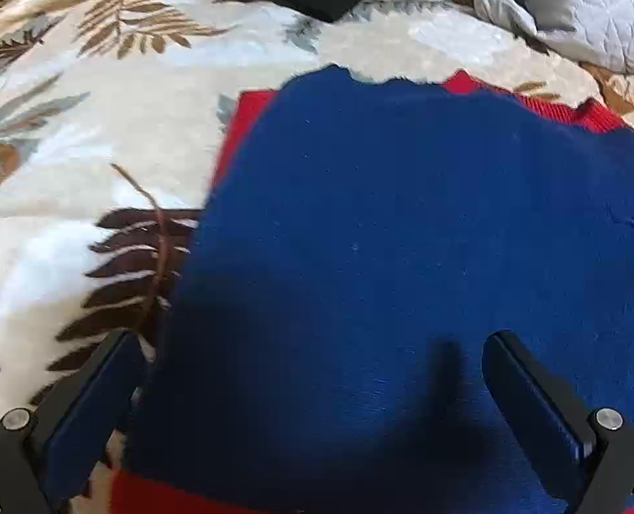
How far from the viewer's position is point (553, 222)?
0.522 feet

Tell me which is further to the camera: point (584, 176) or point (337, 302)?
point (584, 176)

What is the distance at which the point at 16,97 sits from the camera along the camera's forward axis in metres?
0.24

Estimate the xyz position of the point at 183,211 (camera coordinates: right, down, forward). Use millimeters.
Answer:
(-65, -21, 189)

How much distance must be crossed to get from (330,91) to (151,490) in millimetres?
198

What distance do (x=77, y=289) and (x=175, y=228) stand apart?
0.06 metres

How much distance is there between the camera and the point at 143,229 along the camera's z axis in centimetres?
18.0

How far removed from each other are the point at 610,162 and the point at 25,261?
1.029ft

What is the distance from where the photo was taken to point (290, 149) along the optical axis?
0.572 feet

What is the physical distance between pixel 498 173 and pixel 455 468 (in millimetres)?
128

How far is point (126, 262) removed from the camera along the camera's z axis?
16.8 centimetres

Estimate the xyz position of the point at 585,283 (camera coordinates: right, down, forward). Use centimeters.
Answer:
(11.5, 1.4, 14.6)

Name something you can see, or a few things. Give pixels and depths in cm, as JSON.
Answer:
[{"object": "blue-and-red sweater", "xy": [442, 277], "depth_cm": 14.7}, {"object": "leafy blanket", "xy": [35, 173], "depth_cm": 19.2}]

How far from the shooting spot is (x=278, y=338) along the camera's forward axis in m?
0.13

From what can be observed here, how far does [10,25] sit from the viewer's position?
12.37 inches

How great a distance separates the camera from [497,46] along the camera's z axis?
1.004ft

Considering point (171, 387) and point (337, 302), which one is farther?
point (337, 302)

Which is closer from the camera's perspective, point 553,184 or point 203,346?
point 203,346
